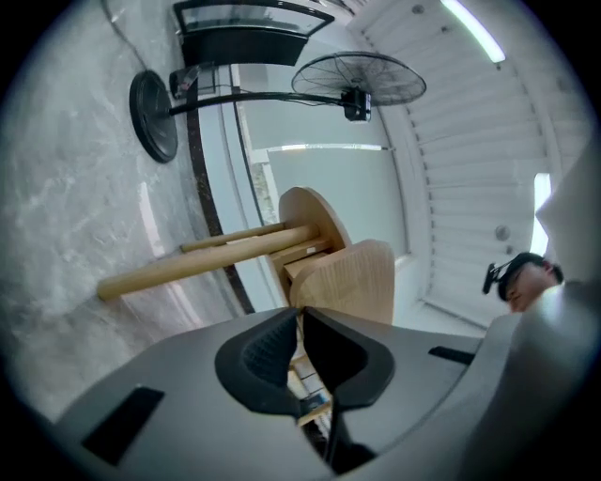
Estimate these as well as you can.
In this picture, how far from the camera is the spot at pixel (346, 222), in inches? 65.8 inches
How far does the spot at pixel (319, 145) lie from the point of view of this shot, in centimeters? 144.3 centimeters
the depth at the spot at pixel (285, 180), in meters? 1.352 meters
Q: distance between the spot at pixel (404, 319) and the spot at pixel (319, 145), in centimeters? 321.4 centimeters
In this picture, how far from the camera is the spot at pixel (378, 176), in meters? 1.822 meters
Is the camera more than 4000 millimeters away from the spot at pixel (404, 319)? No
